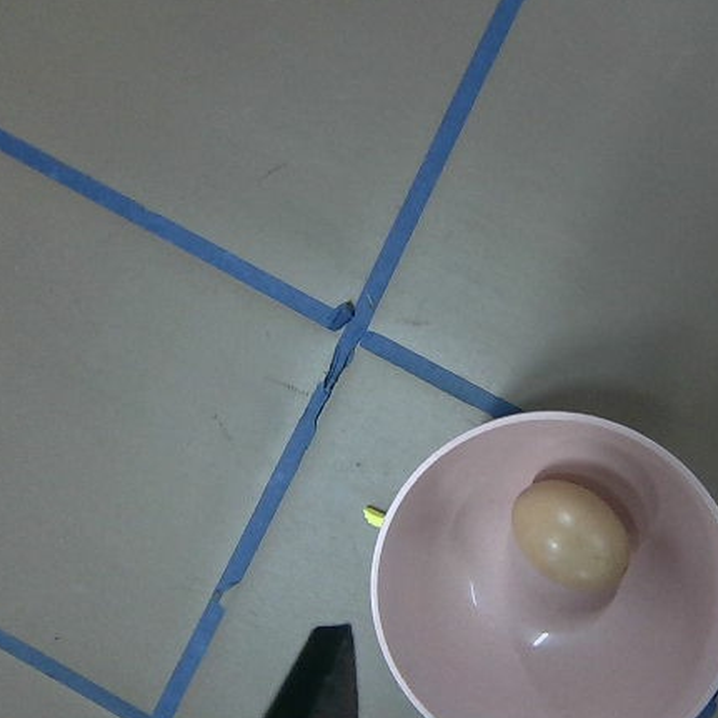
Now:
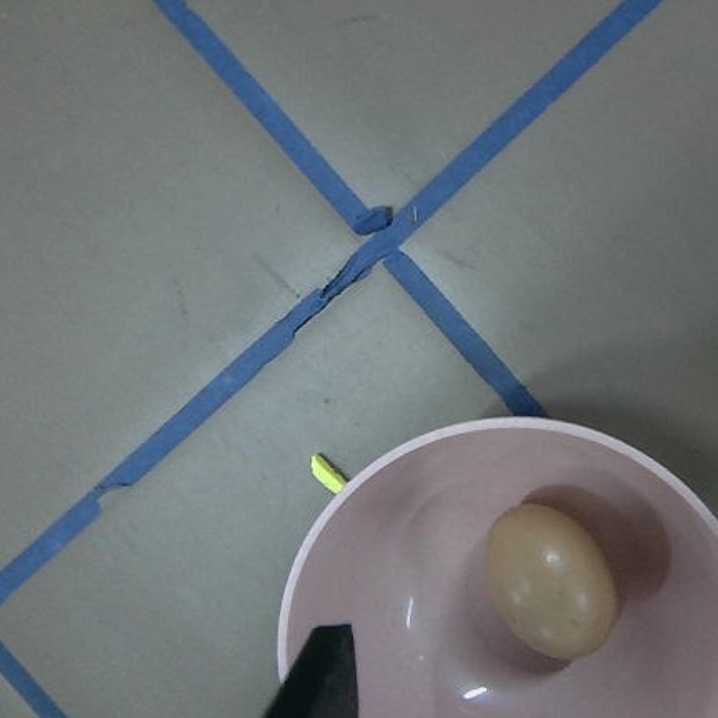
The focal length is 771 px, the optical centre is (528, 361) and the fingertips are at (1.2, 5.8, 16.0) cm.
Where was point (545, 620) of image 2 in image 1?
[576, 564]
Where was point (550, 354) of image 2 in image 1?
[509, 365]
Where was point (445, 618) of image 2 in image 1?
[507, 593]
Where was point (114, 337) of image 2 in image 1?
[185, 476]
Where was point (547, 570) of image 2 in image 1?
[563, 526]
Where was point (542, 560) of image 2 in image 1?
[557, 521]
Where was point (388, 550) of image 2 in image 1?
[442, 557]
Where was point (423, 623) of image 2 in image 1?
[491, 602]
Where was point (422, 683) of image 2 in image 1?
[506, 648]
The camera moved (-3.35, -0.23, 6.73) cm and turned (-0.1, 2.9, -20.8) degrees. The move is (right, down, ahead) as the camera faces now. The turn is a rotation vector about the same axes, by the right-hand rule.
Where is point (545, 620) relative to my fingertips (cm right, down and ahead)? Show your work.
In image 1: (576, 564)
Lens distortion: small
With the camera's turn undone = (576, 564) rotated by (0.1, -2.9, 20.8) degrees = (463, 560)
Parallax in x = 463 - 545 = -82 px
Pixels from centre = 463 - 528 = -65 px
Depth = (focal length * move right - pixels from centre * move ahead) / parallax = (771 * (-3.35) - (-65) * 6.73) / (-82) = (-2582.85 - (-437.45)) / (-82) = -2145.4 / (-82) = 26.2 cm
Right of the camera = (x - centre x) * depth / focal length = (545 - 528) * 26.2 / 771 = 0.6 cm
Down from the camera = (y - centre y) * depth / focal length = (620 - 361) * 26.2 / 771 = 8.8 cm
Offset = (right, down, depth) - fingertips = (0.6, 8.8, 26.2) - (1.2, 5.8, 16.0) = (-0.6, 3.0, 10.2) cm
Is that point where the fingertips would close? no
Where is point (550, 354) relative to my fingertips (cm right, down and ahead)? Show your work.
In image 1: (509, 365)
Lens distortion: small
With the camera's turn undone = (509, 365) rotated by (0.1, -2.9, 20.8) degrees = (471, 350)
Parallax in x = 471 - 550 = -79 px
Pixels from centre = 471 - 528 = -57 px
Depth = (focal length * move right - pixels from centre * move ahead) / parallax = (771 * (-3.35) - (-57) * 6.73) / (-79) = (-2582.85 - (-383.61)) / (-79) = -2199.24 / (-79) = 27.8 cm
Right of the camera = (x - centre x) * depth / focal length = (550 - 528) * 27.8 / 771 = 0.8 cm
Down from the camera = (y - centre y) * depth / focal length = (354 - 361) * 27.8 / 771 = -0.3 cm
Offset = (right, down, depth) - fingertips = (0.8, -0.3, 27.8) - (1.2, 5.8, 16.0) = (-0.4, -6.1, 11.8) cm
Is that point where the fingertips would close? no
